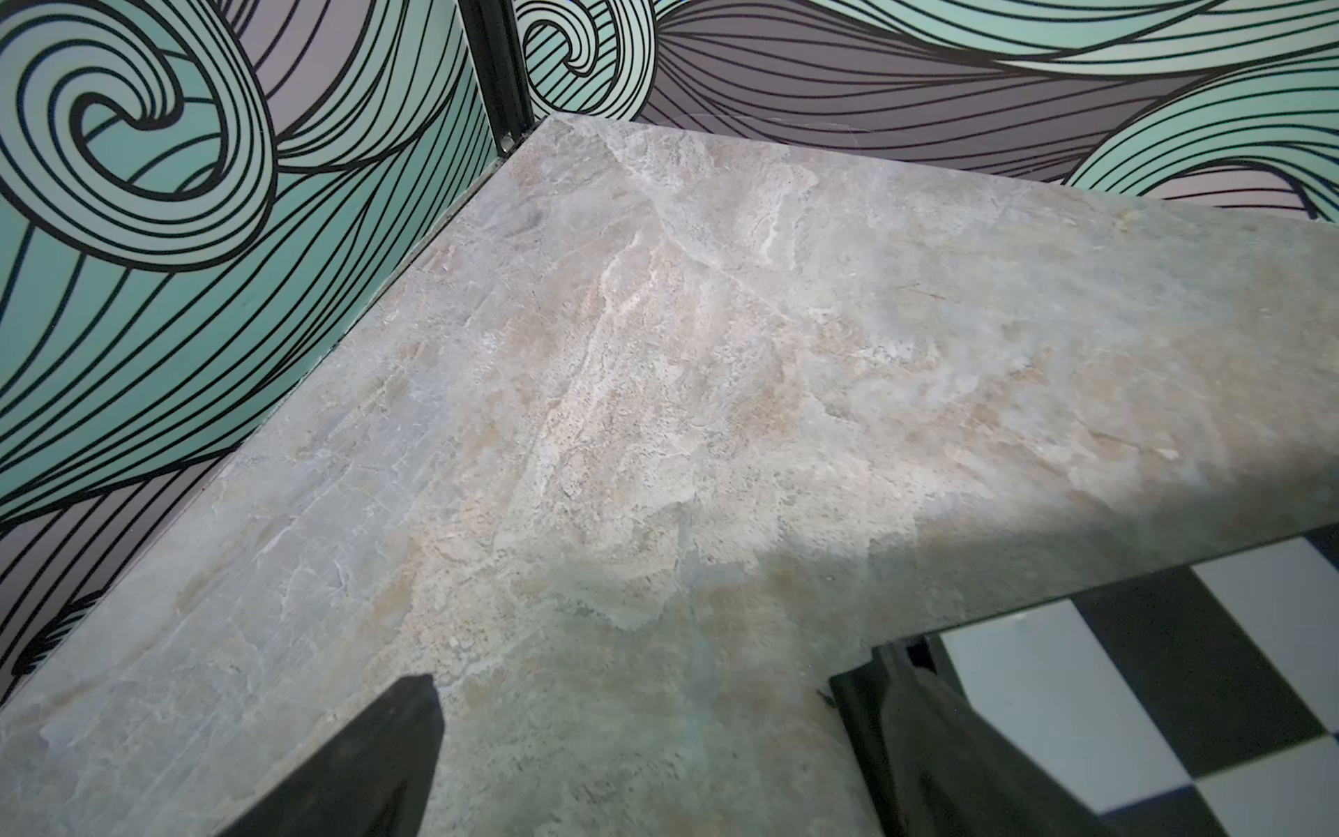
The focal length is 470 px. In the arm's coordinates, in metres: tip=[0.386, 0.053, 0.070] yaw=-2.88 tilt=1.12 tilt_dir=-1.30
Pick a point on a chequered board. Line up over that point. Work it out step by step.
Chequered board: pixel (1160, 653)
Going straight down, the gripper lands at: (667, 733)
Offset right in the image ≈ 0.126 m
Offset up in the image ≈ 0.012 m
Image right, in the arm's axes = (cos(yaw), sin(yaw)) = (cos(-2.88), sin(-2.88)) = (-0.966, -0.259)
Image up, in the arm's axes = (-sin(yaw), cos(yaw)) = (0.259, -0.966)
Move = offset right × image right + offset up × image up = 0.126 × (-0.966, -0.259) + 0.012 × (0.259, -0.966) = (-0.119, -0.044) m
Goal = tip + move = (0.386, 0.053) + (-0.119, -0.044) = (0.267, 0.009) m
Distance to move = √((-0.119)² + (-0.044)²) = 0.127 m
Lined up to begin with (within 0.02 m)? 0.127 ≥ 0.02, so no
